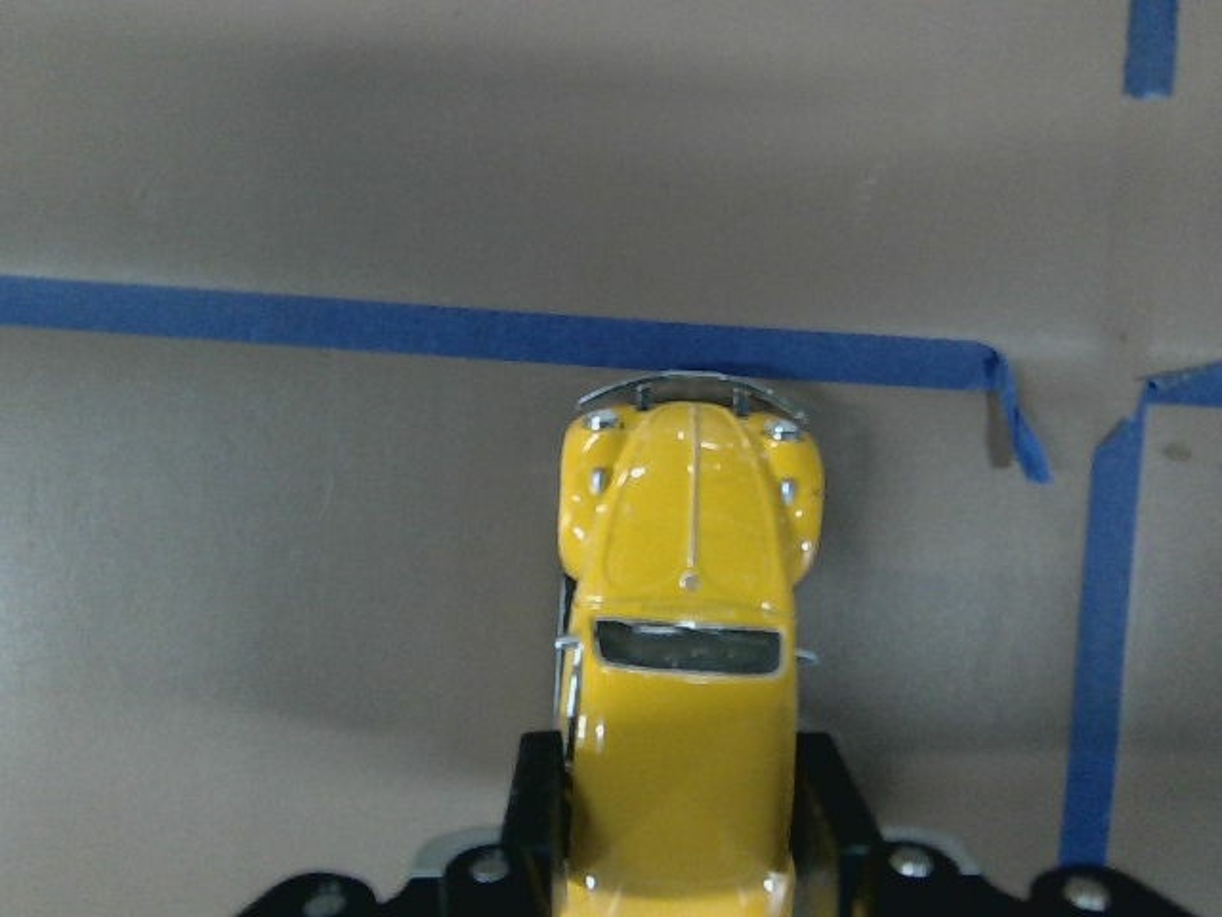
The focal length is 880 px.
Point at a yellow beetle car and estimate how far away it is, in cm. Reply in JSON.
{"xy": [690, 469], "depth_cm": 15.3}
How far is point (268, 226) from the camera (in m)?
0.180
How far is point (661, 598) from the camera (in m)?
0.144
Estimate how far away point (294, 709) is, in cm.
18.4
